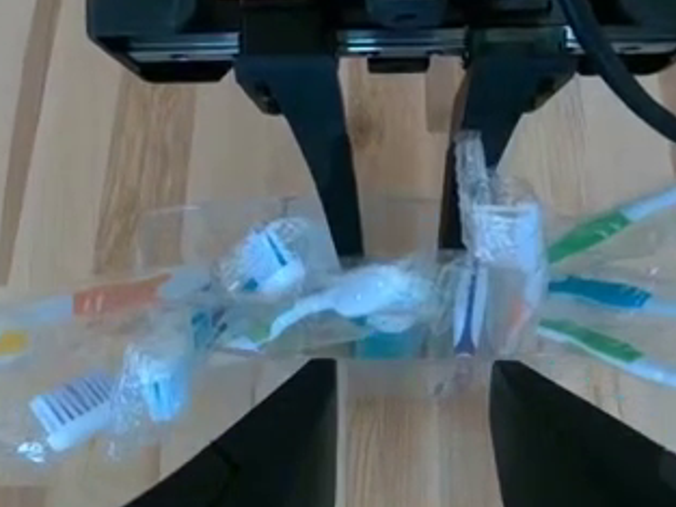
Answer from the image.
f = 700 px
<question>Is the spot at pixel [5, 173] farther from the camera than the spot at pixel [288, 262]?
Options: No | Yes</question>
<answer>Yes</answer>
<question>Tell me how far into the scene the spot at pixel [649, 426] sits, measured from the camera.
Options: 42.9 in | 23.3 in | 12.7 in</question>
<answer>12.7 in</answer>
<question>Which is farther from the spot the photo was taken from, the spot at pixel [109, 59] or the spot at pixel [521, 497]?
Options: the spot at pixel [521, 497] | the spot at pixel [109, 59]</question>
<answer>the spot at pixel [109, 59]</answer>
<question>camera to the spot at pixel [407, 475] distance pls
Options: 12.6 in | 25.3 in</question>
<answer>12.6 in</answer>
<question>What's the distance from my viewpoint to the spot at pixel [305, 402]?
Options: 18.4 in | 10.5 in | 6.0 in | 3.4 in</question>
<answer>3.4 in</answer>
